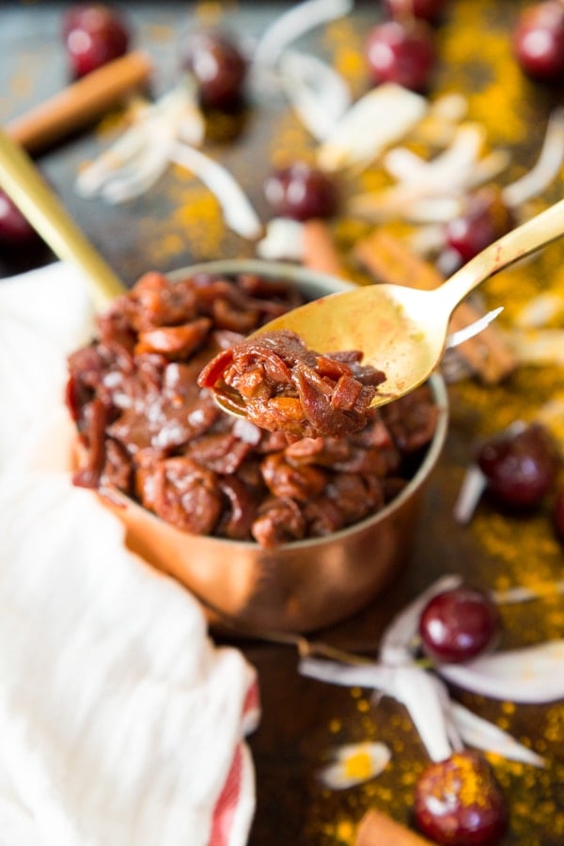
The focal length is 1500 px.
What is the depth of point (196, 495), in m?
0.35
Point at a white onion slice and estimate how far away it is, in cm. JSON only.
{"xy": [144, 147], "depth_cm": 50.2}
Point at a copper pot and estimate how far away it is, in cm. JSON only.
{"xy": [293, 565], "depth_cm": 35.6}
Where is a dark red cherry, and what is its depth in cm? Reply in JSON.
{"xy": [459, 624], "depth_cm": 37.5}
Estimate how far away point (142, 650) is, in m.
0.36
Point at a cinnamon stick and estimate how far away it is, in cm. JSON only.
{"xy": [427, 278], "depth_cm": 45.2}
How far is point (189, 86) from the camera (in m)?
0.52
